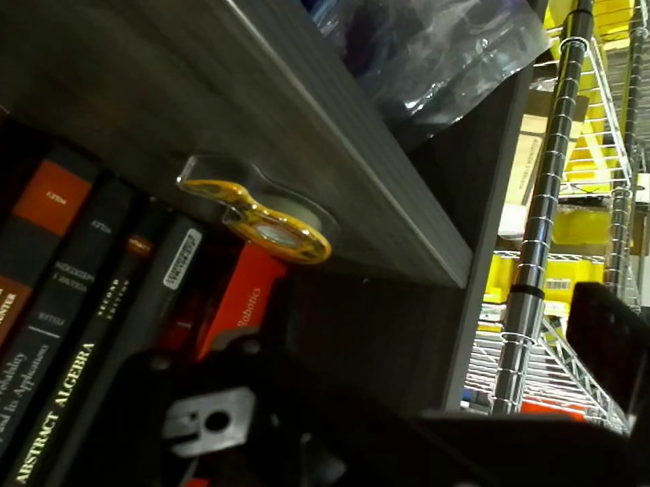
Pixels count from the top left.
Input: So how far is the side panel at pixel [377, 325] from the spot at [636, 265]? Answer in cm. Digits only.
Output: 302.5
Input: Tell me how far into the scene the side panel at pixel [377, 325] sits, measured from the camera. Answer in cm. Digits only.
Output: 32.7
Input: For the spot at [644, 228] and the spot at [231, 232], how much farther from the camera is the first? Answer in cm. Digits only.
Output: 249.5
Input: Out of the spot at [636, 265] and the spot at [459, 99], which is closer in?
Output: spot at [459, 99]
